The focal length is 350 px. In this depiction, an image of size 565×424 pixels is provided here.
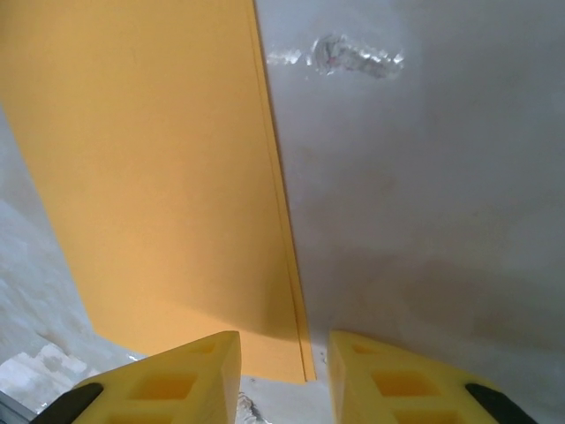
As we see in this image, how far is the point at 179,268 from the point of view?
0.346 ft

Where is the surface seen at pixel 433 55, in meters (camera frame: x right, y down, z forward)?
(0.025, -0.027, 0.057)

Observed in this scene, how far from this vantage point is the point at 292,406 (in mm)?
106

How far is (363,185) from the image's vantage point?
0.07m

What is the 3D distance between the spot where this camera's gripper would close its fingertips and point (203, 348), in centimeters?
2.4

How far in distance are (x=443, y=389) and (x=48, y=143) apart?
0.415ft

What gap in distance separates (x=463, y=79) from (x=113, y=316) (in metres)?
0.14

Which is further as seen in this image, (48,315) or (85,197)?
(48,315)

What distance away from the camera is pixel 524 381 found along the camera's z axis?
71mm

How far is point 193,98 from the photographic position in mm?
80

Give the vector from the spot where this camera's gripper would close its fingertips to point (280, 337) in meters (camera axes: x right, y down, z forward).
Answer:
(-0.001, -0.001, 0.004)

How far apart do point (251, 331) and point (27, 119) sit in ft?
0.32

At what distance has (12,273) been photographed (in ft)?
0.52

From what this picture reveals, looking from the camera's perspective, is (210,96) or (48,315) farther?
(48,315)

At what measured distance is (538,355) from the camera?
0.07 metres

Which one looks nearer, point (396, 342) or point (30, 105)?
point (396, 342)

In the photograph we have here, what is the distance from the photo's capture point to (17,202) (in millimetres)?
132

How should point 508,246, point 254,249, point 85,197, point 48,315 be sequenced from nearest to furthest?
point 508,246 → point 254,249 → point 85,197 → point 48,315

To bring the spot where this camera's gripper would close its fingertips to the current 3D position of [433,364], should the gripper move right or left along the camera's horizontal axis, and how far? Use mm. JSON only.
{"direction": "right", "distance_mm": 30}

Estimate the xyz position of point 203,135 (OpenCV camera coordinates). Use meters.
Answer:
(-0.019, -0.019, 0.083)

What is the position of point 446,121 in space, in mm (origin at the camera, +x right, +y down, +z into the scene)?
(28, -16, 60)

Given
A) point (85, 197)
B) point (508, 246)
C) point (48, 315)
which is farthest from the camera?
point (48, 315)

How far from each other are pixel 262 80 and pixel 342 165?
0.02 m

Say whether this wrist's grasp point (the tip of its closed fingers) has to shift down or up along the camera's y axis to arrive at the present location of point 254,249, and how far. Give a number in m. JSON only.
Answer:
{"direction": "up", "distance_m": 0.027}

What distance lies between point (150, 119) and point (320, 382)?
84mm

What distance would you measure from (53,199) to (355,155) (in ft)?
0.36

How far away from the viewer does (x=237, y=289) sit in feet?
0.32
